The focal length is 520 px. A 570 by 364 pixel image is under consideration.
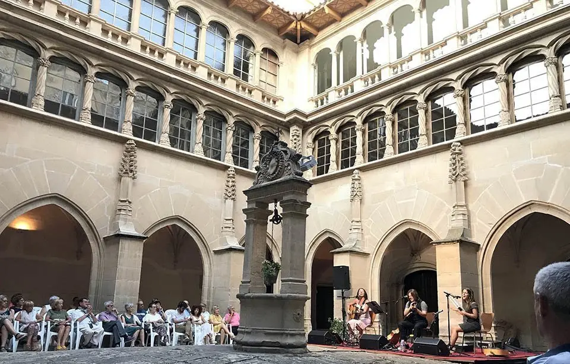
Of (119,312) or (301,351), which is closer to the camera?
(301,351)

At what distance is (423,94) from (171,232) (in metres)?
9.41

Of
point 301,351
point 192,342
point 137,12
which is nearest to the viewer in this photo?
point 301,351

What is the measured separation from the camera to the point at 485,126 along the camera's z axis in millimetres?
12977

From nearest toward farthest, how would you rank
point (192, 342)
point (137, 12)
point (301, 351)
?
point (301, 351), point (192, 342), point (137, 12)

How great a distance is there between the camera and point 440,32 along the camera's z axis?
1450 cm

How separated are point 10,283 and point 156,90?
22.6ft

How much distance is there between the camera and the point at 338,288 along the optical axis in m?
13.3

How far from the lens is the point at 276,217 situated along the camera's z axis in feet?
29.4

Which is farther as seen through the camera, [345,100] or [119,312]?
[345,100]

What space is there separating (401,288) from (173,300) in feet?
25.9

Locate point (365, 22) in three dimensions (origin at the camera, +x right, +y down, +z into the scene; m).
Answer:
(2.57, -5.11, 16.52)

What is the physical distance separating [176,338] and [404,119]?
28.4 ft

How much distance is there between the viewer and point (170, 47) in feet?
49.3

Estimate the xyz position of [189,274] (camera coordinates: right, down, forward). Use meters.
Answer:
(-3.41, 3.31, 18.47)

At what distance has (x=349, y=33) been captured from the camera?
16938mm

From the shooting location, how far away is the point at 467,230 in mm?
12352

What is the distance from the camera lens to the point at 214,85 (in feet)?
51.1

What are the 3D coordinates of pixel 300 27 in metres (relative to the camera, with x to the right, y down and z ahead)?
(0.54, -5.30, 17.70)

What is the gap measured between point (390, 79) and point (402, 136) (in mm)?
1711

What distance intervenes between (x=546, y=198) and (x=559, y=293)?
11104 millimetres

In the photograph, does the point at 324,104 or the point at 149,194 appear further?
the point at 324,104

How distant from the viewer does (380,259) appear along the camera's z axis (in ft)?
47.1
